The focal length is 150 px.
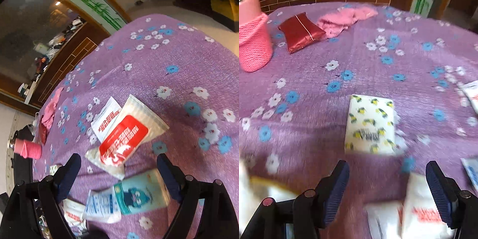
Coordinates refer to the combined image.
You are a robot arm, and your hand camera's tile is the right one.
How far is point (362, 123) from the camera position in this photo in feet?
0.561

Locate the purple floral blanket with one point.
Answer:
(330, 110)

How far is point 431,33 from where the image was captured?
0.351 metres

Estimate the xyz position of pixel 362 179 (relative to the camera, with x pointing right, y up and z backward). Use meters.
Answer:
(0.002, -0.065, -0.159)

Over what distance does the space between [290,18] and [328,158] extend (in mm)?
367

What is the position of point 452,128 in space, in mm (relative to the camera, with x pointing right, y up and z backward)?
(140, -14, -201)

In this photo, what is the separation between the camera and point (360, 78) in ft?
0.785

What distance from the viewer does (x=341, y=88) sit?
0.227 m

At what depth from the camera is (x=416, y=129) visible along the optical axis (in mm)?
197

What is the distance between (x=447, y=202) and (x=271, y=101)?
0.816ft

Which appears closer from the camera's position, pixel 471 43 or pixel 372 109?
pixel 372 109

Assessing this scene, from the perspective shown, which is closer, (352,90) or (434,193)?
(434,193)

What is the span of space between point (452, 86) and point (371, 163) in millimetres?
215

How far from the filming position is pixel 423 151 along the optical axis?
0.179 m

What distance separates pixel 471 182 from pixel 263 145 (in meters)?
0.288

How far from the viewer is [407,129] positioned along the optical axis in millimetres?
197

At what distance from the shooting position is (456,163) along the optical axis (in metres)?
0.173

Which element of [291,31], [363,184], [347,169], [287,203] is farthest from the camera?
[291,31]
